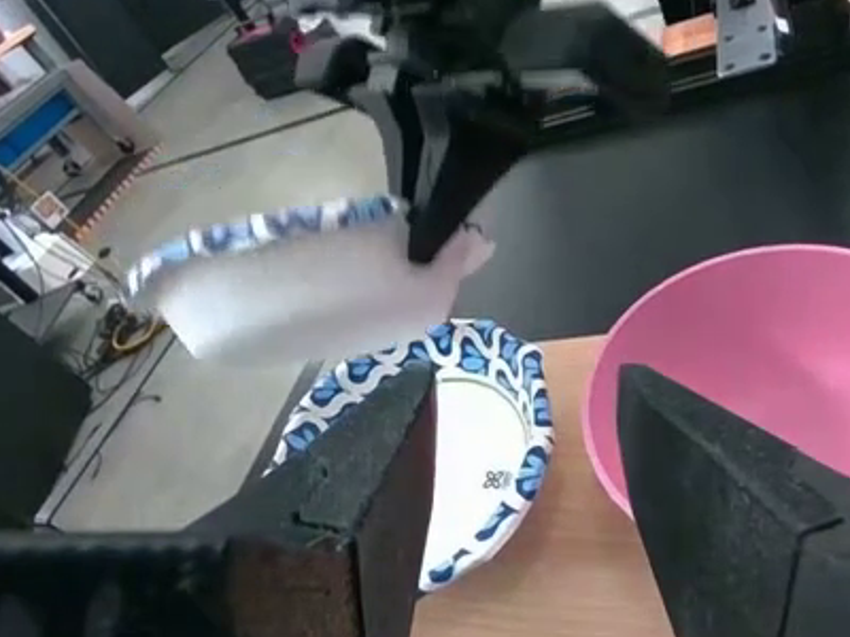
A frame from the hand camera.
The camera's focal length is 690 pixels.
- sideways alignment to the pink bowl at pixel (x=802, y=330): Right: 14.5 centimetres
- end effector to the pink bowl at pixel (x=802, y=330) axial: 19.3 centimetres
